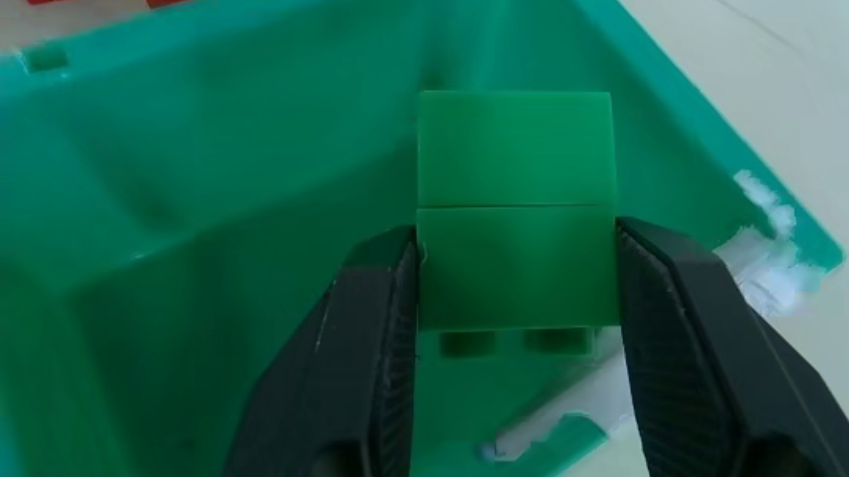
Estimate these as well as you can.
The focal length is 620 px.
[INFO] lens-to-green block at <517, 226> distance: 3.7 in
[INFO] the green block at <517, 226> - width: 1.2 in
